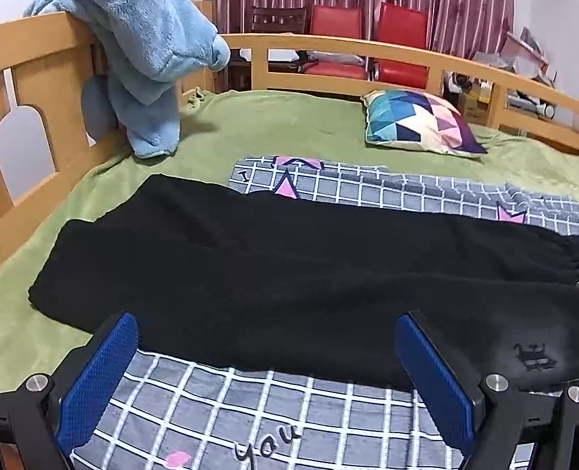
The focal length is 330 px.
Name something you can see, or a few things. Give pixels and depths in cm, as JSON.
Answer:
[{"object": "blue plush blanket", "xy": [143, 48], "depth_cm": 54.1}, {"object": "checked grey blanket", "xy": [272, 438], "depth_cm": 27.2}]

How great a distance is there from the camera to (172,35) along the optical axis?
1.929 ft

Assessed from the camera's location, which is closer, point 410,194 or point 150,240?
point 150,240

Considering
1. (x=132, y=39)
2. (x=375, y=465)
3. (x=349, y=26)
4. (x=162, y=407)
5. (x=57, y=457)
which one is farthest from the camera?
(x=349, y=26)

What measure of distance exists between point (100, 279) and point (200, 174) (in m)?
0.36

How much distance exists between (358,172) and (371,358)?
17.91 inches

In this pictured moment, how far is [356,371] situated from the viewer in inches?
12.92

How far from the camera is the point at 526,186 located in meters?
0.75

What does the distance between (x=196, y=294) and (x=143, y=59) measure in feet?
1.64

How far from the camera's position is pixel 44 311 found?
1.109 feet

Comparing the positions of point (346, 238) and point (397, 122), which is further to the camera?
point (397, 122)

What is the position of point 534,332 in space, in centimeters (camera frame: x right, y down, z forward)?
(34.3, 13.7, 35.0)

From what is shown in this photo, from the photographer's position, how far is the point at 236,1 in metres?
2.02

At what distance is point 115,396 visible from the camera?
281 mm

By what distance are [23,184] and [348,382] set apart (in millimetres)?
635

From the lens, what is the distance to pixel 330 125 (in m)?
0.95

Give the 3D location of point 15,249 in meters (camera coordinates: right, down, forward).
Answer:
(-0.496, 0.033, 0.447)

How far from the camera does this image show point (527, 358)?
12.84 inches
